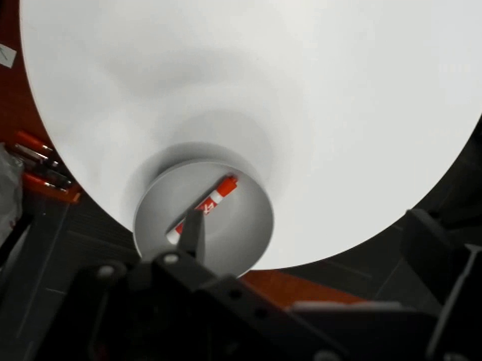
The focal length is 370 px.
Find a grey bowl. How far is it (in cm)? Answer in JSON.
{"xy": [238, 223], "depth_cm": 51.0}
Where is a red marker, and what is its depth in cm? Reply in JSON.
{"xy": [227, 186], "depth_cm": 48.7}
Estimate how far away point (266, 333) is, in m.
0.077
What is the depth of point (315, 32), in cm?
45.1
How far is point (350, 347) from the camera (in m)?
0.081
